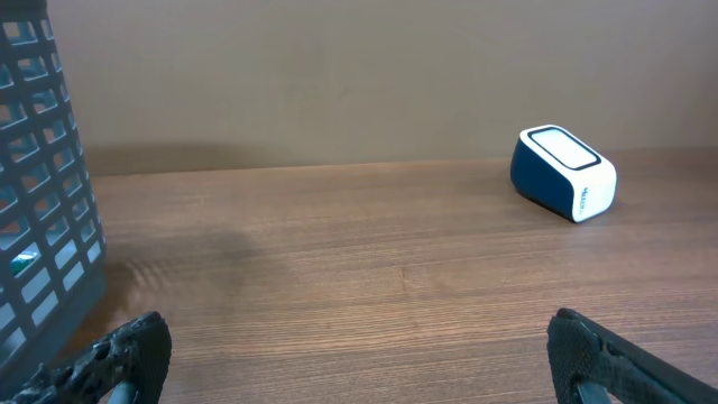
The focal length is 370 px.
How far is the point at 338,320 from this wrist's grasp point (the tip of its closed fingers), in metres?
0.25

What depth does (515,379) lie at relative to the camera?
274 millimetres

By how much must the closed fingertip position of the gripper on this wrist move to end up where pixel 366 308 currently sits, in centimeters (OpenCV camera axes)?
(0.7, 6.5, 24.8)

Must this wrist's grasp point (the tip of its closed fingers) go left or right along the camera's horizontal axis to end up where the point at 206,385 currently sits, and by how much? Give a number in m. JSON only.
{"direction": "left", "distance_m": 0.116}

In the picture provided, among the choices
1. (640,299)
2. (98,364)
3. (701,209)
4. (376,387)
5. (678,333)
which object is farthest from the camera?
(701,209)

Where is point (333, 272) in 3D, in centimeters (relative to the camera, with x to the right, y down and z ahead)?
(-2.8, 7.3, 38.8)

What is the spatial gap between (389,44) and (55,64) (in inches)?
16.42

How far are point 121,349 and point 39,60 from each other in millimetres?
296

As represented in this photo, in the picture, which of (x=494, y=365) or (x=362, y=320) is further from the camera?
(x=362, y=320)

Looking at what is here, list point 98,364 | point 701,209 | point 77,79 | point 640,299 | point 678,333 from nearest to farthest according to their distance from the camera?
point 98,364 < point 678,333 < point 640,299 < point 701,209 < point 77,79

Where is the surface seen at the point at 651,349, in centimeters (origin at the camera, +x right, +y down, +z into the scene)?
(23.8, 12.0, 29.4)

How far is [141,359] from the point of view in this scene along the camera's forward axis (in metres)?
0.08

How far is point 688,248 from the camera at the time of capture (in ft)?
1.34

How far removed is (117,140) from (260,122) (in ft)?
0.78

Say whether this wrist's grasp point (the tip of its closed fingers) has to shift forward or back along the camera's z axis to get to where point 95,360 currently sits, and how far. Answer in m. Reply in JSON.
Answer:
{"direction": "back", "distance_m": 0.027}

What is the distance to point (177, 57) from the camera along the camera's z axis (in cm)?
54.2

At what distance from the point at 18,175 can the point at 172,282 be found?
16.6 cm

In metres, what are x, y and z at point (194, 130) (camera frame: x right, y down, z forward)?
(-0.274, -0.119, 0.599)

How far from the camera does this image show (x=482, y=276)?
37.8 cm

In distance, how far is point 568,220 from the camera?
467 mm

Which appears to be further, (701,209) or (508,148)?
(508,148)

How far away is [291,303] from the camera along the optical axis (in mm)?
349

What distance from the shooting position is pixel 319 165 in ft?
2.07

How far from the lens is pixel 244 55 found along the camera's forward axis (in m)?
0.55

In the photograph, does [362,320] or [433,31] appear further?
[433,31]

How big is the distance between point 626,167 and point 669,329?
38.0cm

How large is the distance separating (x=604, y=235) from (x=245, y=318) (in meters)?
0.42
